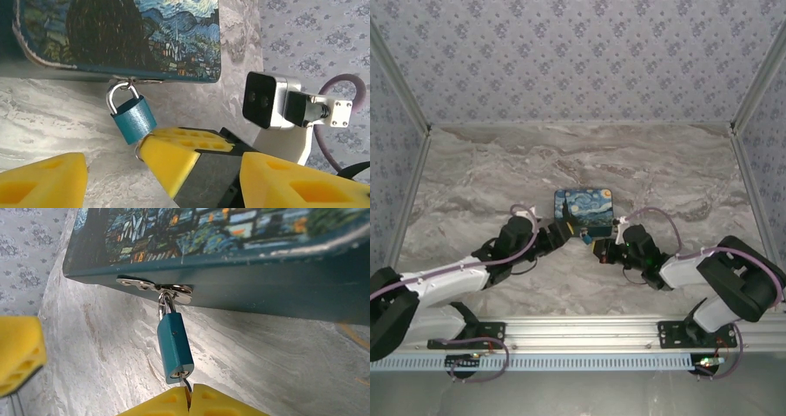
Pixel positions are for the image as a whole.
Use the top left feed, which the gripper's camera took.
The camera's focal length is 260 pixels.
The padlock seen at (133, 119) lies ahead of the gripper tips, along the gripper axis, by 6.9 centimeters.
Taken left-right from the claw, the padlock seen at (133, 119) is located 1.9 centimeters left.
